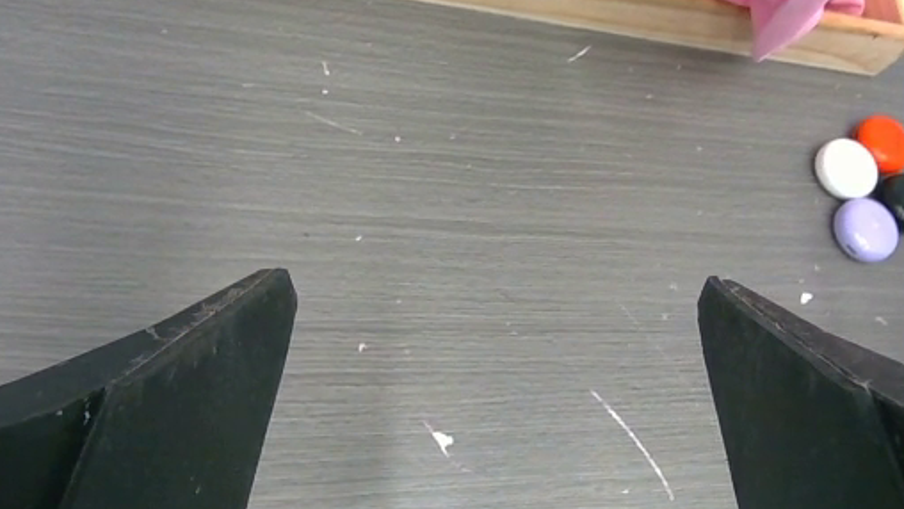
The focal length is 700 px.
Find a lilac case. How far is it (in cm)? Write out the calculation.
Location: (865, 230)
Edge pixels: (840, 205), (891, 255)
Size in pixels = √((891 − 840)² + (255 − 205)²) = 71 px
Actual size ≈ 5.1 cm
Distance from the camera = focal length × actual size ÷ size in pixels = 700 × 5.1 ÷ 71 = 50.3 cm
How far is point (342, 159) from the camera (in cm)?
43.5
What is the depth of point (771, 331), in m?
0.110
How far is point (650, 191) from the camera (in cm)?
49.2
